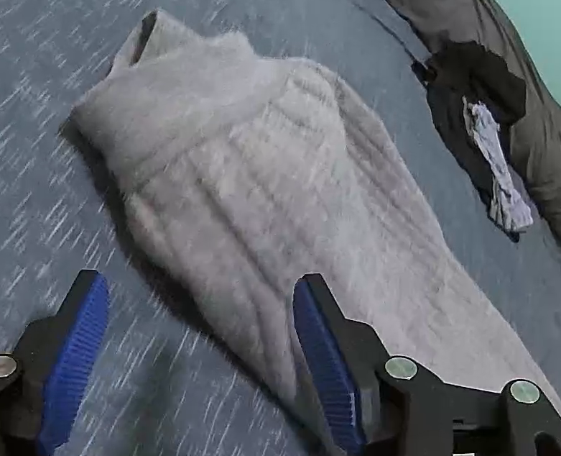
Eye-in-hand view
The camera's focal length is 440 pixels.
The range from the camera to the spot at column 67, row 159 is 174 mm.
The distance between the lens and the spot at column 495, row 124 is 826 mm.
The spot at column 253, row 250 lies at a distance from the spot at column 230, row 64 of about 92 mm.
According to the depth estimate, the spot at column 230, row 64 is 205 mm from the camera.
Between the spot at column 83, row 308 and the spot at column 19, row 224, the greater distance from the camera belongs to the spot at column 19, row 224.
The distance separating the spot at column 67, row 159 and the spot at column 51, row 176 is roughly 13 mm.
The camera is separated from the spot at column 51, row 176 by 165 mm.
